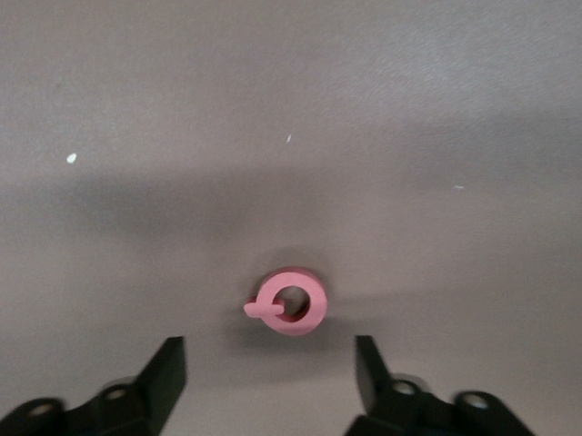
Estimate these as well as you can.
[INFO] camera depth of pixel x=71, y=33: 149mm
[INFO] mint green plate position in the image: can't see any mint green plate
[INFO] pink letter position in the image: x=291, y=306
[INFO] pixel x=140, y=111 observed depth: 155mm
